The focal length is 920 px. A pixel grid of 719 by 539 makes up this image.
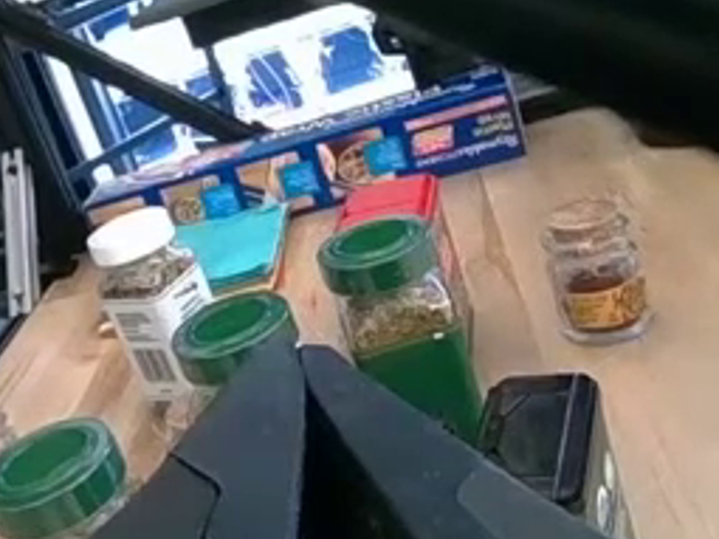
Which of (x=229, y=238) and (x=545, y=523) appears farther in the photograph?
(x=229, y=238)

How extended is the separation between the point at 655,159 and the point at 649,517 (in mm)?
329

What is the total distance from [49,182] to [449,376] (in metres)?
0.508

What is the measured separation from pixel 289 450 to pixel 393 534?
0.013m

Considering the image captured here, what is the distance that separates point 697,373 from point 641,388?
0.023 metres

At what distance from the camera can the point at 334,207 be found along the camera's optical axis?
27.98 inches

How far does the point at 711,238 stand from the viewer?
507 mm

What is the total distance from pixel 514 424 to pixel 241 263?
0.368 meters

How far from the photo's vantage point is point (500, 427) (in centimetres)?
28.0

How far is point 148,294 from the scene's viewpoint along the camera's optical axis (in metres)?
0.490

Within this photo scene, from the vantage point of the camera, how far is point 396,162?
69.6 centimetres

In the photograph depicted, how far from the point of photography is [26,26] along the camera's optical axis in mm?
727

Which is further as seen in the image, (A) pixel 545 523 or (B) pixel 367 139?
(B) pixel 367 139

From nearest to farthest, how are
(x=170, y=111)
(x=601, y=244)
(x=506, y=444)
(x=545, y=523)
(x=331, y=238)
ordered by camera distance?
(x=545, y=523) → (x=506, y=444) → (x=331, y=238) → (x=601, y=244) → (x=170, y=111)

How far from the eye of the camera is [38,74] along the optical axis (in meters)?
0.773

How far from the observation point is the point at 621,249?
1.438 ft

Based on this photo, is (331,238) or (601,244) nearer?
(331,238)

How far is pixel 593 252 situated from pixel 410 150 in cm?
27.6

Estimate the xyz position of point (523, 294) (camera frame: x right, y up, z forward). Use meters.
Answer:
(0.084, -0.013, 0.510)

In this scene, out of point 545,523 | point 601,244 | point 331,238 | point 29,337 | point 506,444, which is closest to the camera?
point 545,523

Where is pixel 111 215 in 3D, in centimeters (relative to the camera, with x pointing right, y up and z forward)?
(-20.8, 4.5, 74.6)

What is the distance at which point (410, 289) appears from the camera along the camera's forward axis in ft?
1.126

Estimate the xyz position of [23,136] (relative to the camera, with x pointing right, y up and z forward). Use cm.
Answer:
(-28.8, 11.4, 75.3)
